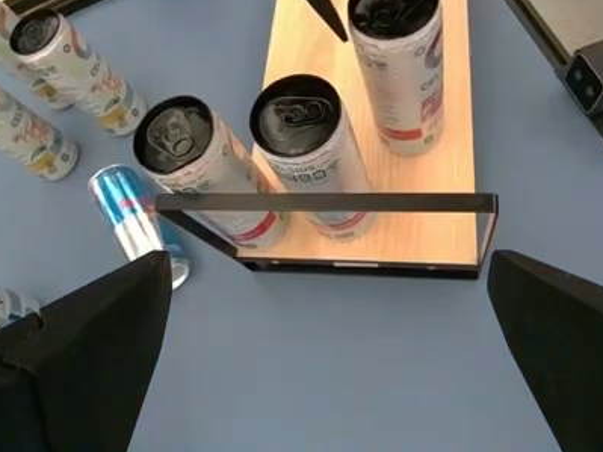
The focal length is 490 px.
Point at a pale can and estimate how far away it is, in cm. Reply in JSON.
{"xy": [188, 150], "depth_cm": 29.0}
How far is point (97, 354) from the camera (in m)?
0.073
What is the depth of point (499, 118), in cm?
45.9
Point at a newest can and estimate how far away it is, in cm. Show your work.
Pixel: (47, 44)
Edges: (62, 89), (99, 53)
Size in the image = √((99 - 62)² + (89 - 53)²) = 52 px
True size ≈ 5.0 cm
Depth = focal length · true size / size in the image = 490 · 5.0 / 52 = 47.1 cm
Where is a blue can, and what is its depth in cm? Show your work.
Pixel: (145, 235)
Edges: (117, 241), (157, 218)
Size in the image = √((157 - 117)² + (241 - 218)²) = 46 px
True size ≈ 4.1 cm
Depth = focal length · true size / size in the image = 490 · 4.1 / 46 = 43.7 cm
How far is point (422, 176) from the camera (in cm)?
39.5
